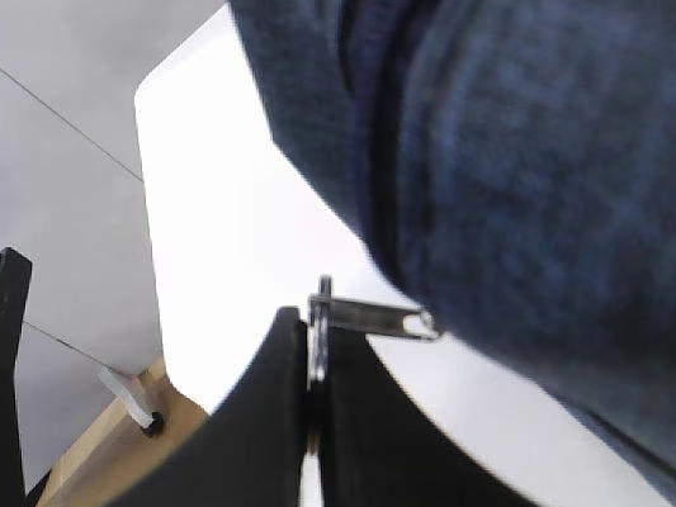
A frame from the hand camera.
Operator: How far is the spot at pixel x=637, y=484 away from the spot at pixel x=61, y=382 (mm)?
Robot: about 1515mm
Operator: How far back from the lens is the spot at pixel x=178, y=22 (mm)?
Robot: about 1039mm
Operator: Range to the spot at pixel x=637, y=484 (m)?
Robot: about 0.18m
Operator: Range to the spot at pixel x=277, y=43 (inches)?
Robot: about 4in
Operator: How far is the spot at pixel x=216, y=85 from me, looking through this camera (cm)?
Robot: about 51cm
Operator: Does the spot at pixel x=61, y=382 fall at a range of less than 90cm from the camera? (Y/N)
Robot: N
